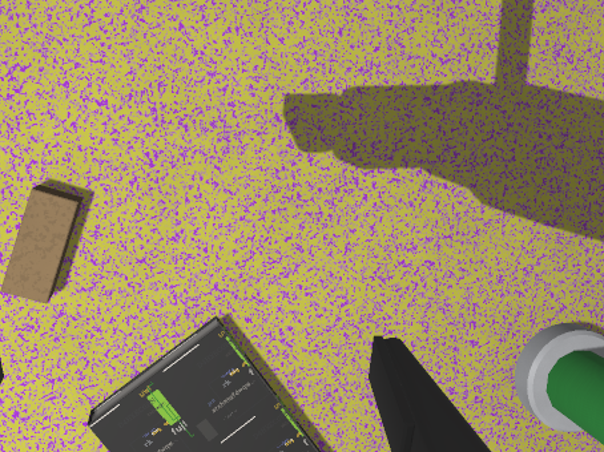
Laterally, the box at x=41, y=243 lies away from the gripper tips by 12 centimeters to the left.
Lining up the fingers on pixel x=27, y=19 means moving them 14 centimeters to the left and 3 centimeters up.
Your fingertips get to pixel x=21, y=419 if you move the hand 15 centimeters to the left, 26 centimeters down and 22 centimeters forward.
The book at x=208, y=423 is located 34 centimeters from the end effector's fingertips.
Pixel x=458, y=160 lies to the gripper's right.
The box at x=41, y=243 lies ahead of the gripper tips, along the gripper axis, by 24 centimeters.
